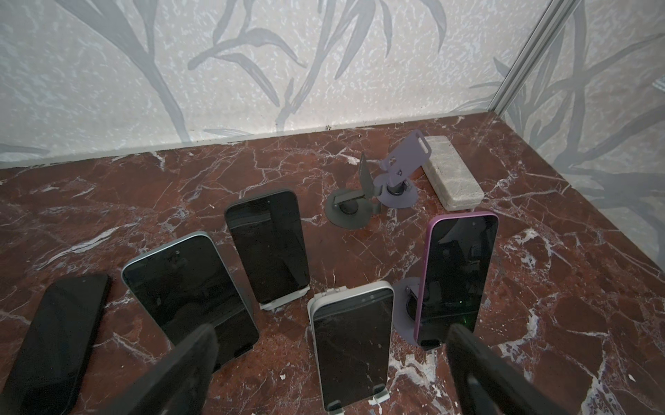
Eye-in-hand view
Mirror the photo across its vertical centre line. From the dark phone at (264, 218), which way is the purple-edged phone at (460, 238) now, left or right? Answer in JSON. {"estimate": "left"}
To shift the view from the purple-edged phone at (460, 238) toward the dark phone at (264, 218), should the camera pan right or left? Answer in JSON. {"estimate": "left"}
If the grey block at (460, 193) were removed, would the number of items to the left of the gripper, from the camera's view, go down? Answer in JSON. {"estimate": "no"}
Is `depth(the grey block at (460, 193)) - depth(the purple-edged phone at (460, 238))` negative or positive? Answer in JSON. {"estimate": "positive"}
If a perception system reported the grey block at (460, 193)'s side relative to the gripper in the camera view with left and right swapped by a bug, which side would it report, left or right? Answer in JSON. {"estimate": "left"}
